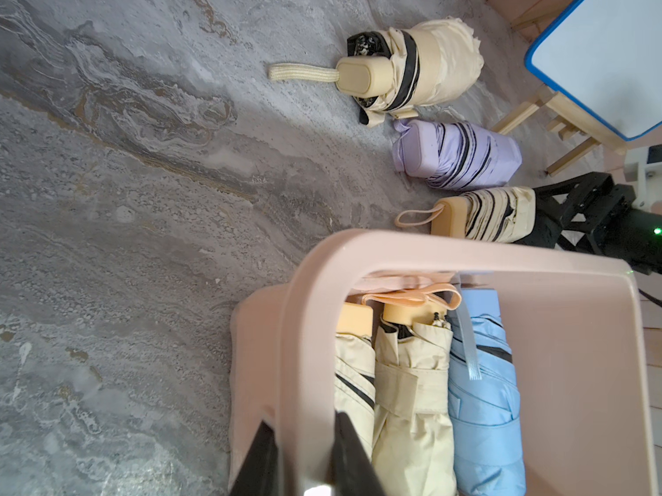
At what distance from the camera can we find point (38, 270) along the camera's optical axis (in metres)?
0.148

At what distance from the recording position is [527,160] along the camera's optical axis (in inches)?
18.67

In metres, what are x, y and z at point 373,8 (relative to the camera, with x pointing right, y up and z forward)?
(0.043, 0.233, 0.320)

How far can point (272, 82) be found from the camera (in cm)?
24.3

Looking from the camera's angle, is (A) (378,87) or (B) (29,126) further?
(A) (378,87)

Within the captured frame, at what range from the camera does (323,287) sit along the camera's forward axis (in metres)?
0.079

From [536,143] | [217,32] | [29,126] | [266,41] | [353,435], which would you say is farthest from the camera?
[536,143]

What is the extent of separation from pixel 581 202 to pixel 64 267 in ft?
1.620

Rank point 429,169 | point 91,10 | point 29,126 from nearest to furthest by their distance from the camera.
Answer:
1. point 29,126
2. point 91,10
3. point 429,169

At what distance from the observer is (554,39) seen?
0.295 meters

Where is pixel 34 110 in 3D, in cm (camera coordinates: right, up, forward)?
(-16.8, 7.3, 15.4)

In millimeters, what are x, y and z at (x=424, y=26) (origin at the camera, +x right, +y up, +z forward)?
(85, 192, 289)

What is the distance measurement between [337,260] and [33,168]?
0.187 meters

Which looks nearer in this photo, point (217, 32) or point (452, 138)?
point (217, 32)

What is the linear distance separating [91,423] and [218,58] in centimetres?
24.2

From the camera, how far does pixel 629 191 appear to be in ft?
1.170

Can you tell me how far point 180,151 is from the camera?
0.646ft

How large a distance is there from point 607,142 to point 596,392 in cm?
33.6

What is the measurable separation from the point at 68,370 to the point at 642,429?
0.376m

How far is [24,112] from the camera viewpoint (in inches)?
5.98

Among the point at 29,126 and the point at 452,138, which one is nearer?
the point at 29,126

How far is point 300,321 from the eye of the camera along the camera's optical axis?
0.247ft

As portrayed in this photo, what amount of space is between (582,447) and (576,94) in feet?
1.092
